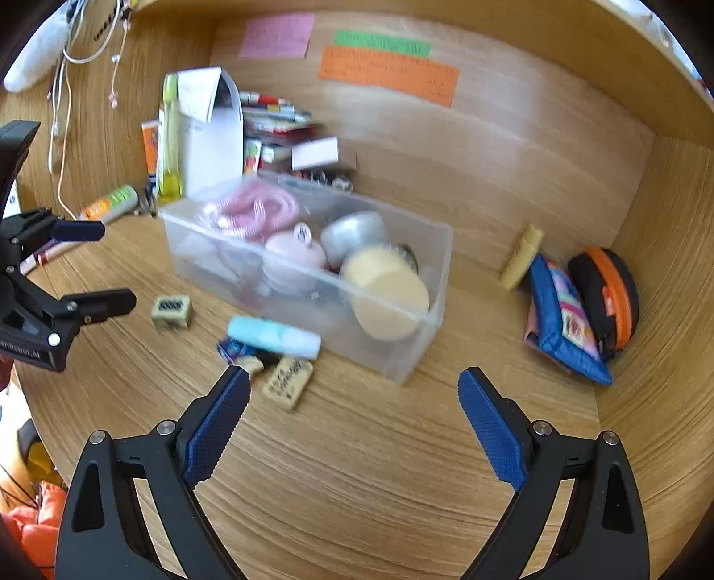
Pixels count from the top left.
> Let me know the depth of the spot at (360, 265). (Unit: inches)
8
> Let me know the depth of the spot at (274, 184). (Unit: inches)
12
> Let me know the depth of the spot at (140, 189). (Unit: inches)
14
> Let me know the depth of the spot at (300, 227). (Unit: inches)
9
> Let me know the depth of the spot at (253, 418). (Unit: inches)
6
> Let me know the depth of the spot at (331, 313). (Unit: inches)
8
